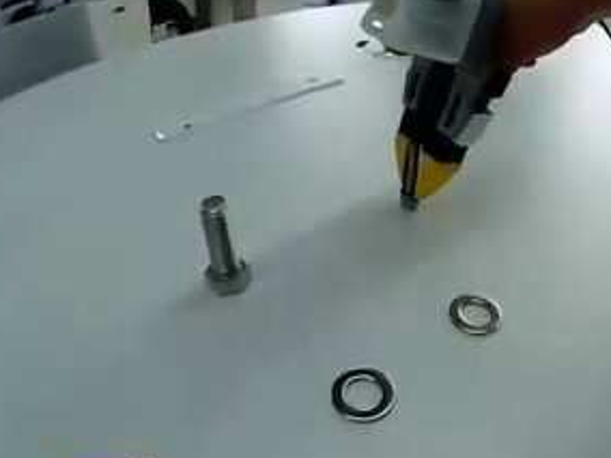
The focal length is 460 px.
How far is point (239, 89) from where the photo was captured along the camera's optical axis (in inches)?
25.92

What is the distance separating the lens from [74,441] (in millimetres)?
217

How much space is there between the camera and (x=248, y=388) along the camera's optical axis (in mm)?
245

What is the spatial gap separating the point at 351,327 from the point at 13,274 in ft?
0.976

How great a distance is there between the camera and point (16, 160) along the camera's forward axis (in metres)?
0.542

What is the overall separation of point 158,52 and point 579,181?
88.8 cm

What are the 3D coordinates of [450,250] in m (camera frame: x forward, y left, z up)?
(0.333, -0.110, -0.016)

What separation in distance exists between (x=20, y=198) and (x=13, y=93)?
2.321 ft

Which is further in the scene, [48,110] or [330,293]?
[48,110]

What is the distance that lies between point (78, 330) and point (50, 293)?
0.058 meters

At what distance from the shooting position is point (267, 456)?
0.209 metres

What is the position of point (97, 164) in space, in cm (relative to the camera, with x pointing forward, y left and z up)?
(49.3, 24.5, 7.9)

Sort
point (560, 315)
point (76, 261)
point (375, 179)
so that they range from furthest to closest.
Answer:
point (375, 179) > point (76, 261) > point (560, 315)

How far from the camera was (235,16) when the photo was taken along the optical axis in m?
3.070

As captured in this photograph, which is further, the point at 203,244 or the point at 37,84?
the point at 37,84

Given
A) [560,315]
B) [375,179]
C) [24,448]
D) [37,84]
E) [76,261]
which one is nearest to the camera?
[24,448]

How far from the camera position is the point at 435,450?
0.204 metres

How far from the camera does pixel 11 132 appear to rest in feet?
2.109

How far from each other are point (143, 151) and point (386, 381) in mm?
398

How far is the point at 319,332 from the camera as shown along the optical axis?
10.84 inches

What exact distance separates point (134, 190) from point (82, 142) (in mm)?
193

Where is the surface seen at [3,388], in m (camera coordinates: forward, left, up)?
(0.245, 0.210, -0.098)

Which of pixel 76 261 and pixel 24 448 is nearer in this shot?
pixel 24 448
